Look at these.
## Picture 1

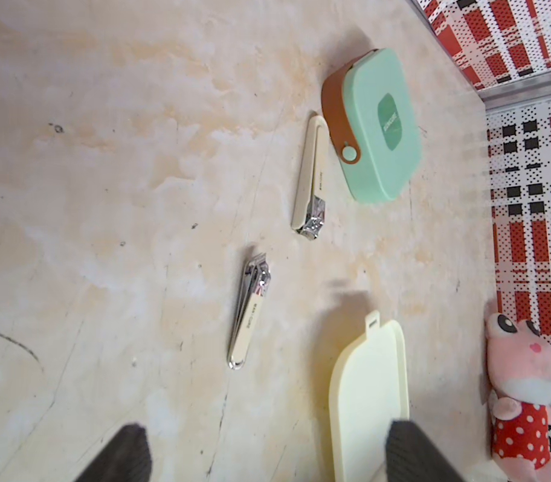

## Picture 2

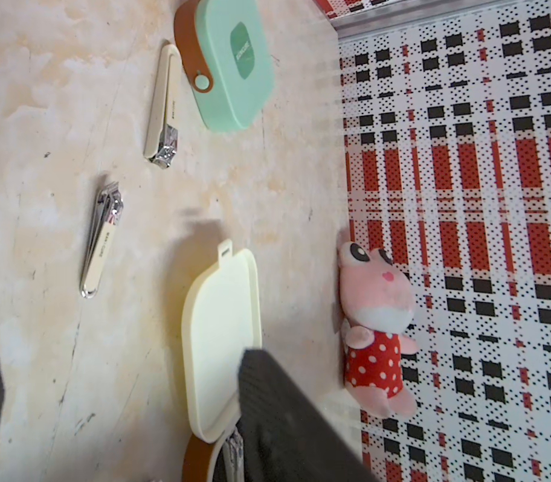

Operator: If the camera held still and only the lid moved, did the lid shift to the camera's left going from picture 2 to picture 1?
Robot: no
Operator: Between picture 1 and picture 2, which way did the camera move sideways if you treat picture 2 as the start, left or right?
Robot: left
